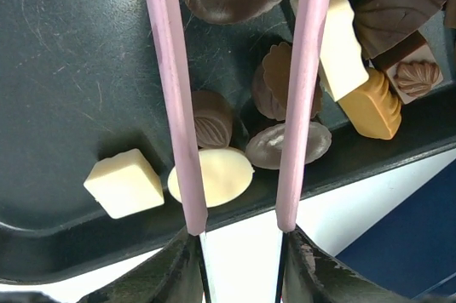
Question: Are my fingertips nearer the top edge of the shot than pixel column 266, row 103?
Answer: no

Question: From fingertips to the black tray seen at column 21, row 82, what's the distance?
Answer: 10.2 cm

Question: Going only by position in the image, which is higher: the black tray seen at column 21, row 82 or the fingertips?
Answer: the black tray seen at column 21, row 82

